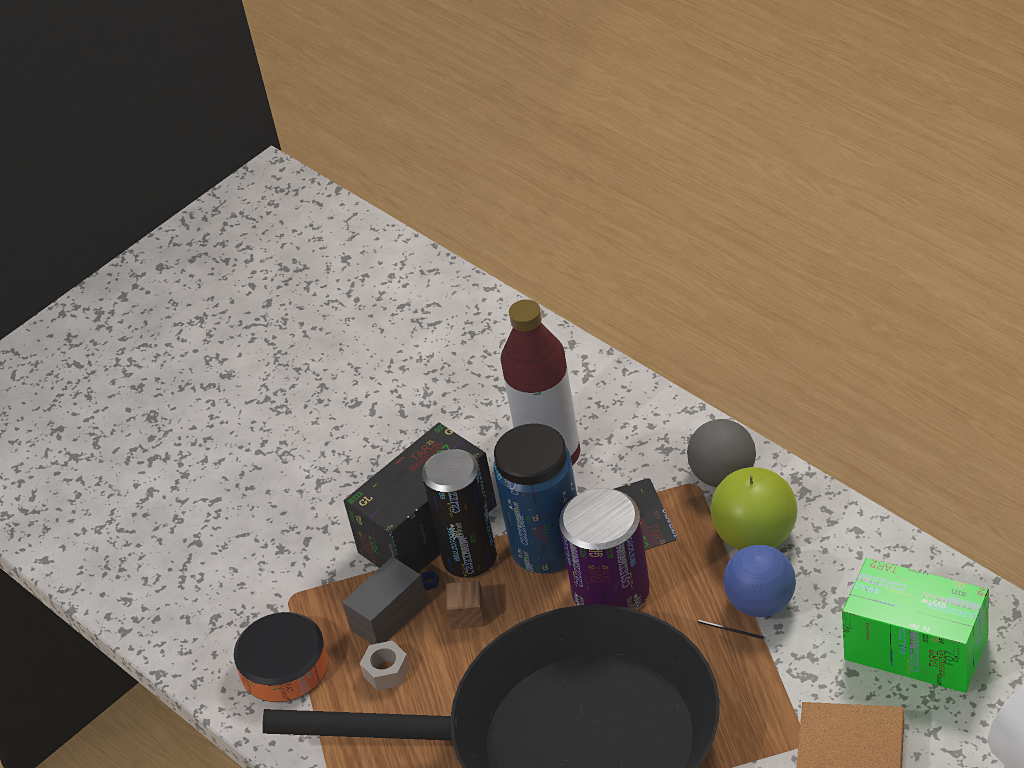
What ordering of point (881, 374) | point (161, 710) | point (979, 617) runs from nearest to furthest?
point (979, 617) < point (161, 710) < point (881, 374)

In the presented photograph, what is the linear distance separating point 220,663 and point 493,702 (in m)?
0.28

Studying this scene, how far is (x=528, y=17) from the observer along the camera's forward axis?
392.0cm

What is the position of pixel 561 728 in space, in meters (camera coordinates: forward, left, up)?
(2.147, -0.045, -0.311)

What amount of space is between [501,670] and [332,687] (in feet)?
0.54

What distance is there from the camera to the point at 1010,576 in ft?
9.81

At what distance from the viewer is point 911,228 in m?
3.45

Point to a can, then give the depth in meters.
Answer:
(459, 513), 2.216 meters

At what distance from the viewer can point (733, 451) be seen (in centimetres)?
228.0

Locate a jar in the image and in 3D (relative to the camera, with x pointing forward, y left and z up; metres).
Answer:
(534, 494), at (2.191, -0.021, -0.102)

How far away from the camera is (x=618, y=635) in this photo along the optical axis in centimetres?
218.8

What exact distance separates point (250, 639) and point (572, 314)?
1.29 m

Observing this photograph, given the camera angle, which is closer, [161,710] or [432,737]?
[432,737]

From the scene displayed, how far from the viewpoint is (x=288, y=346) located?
2545mm

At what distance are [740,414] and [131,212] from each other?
964 mm

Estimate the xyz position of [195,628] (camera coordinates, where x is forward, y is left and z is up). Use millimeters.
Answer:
(2290, 304, -235)

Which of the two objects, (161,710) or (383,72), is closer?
(161,710)

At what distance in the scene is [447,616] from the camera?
2.23 metres

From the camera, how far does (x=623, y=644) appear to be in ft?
7.18
